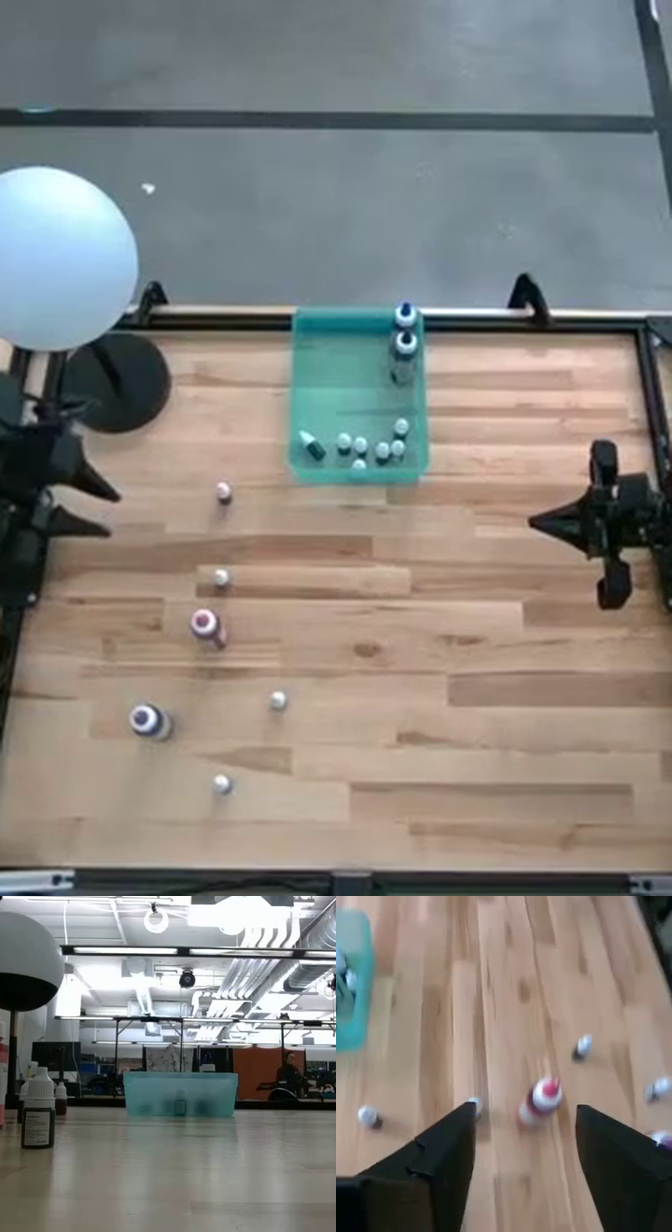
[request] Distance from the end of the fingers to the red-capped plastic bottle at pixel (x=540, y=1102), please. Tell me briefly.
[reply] 7.6 inches.
